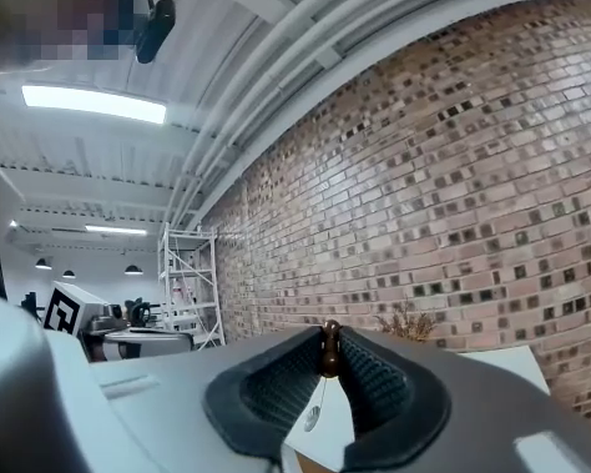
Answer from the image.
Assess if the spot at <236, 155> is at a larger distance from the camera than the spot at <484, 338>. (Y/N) Y.
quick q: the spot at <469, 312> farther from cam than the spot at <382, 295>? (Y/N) N.
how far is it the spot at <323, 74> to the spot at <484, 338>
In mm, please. It comes to 1898 mm.
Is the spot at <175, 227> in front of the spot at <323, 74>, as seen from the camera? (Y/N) N.
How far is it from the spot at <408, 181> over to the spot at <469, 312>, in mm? It comes to 610 mm.
